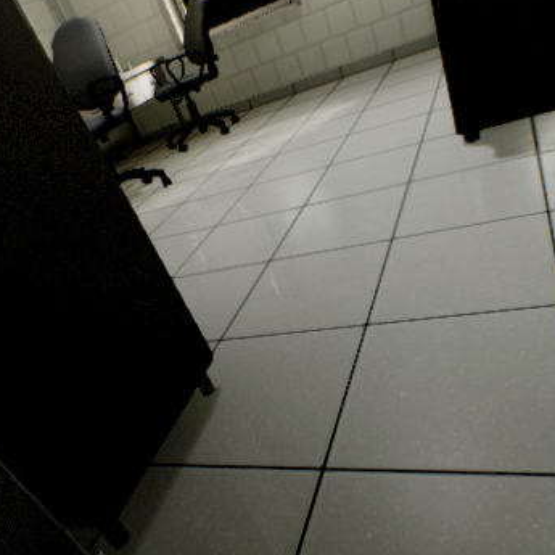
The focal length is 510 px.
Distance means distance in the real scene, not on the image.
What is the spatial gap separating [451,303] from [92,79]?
3.25m

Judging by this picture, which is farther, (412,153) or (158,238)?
(158,238)

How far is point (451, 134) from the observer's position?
2.57 metres

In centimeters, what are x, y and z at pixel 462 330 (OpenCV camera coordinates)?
(47, 14, 129)

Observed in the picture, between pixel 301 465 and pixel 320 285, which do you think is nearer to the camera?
pixel 301 465

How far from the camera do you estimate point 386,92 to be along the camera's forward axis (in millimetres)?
3852

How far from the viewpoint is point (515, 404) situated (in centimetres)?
103

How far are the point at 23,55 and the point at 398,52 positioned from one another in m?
4.33

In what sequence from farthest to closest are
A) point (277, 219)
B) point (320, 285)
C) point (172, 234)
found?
point (172, 234)
point (277, 219)
point (320, 285)

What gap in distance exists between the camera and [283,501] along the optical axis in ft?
3.39

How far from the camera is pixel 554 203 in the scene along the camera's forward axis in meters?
1.65

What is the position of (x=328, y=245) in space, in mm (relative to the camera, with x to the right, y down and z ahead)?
(201, -117, 2000)

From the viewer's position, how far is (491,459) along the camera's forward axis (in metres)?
0.94

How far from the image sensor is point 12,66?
101 cm

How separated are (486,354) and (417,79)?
315 cm

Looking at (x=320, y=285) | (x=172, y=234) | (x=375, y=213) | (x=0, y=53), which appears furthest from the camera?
(x=172, y=234)

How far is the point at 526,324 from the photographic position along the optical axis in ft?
4.00

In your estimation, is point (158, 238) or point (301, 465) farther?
point (158, 238)

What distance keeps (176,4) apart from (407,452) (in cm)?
535

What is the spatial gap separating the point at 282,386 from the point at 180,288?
0.94m

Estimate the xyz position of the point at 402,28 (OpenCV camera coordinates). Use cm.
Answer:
(110, -216, 465)

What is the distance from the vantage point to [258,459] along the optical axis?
1.16m

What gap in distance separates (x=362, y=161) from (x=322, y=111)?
5.08 feet
